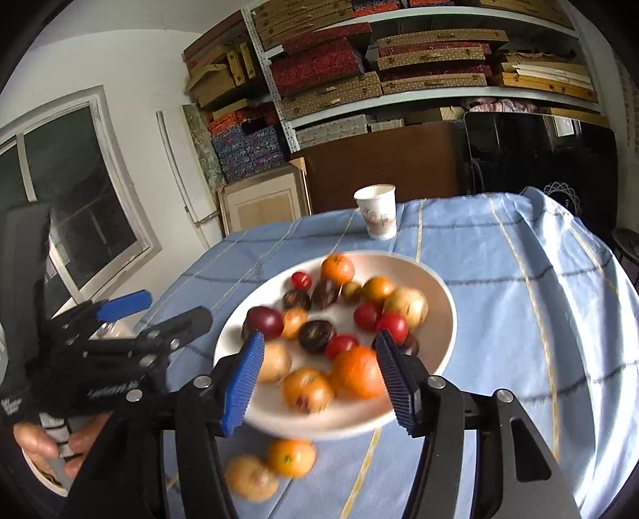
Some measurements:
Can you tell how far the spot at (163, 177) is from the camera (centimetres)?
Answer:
118.9 cm
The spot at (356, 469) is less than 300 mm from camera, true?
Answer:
yep
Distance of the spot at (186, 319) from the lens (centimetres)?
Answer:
12.9 cm
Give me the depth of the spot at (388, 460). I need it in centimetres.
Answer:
14.2 cm
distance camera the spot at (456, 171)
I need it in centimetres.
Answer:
97.8 cm
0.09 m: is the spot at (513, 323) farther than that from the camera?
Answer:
yep
